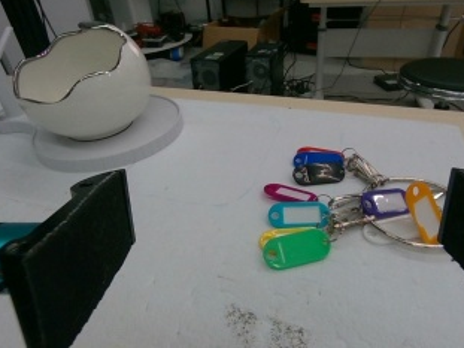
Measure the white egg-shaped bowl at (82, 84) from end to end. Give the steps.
Real span ≈ 12.5 cm
Endpoints: (27, 115), (143, 56)
Span in pixels = √((143 − 27)² + (115 − 56)²) = 130 px
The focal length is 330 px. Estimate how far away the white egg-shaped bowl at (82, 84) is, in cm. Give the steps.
Depth = focal length × real span / span in pixels = 330 × 12.5 / 130 = 31.7 cm
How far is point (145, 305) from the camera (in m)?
0.200
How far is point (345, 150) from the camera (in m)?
0.333
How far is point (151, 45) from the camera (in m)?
2.778
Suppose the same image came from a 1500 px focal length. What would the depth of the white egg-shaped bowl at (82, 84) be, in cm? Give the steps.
Depth = focal length × real span / span in pixels = 1500 × 12.5 / 130 = 144.2 cm
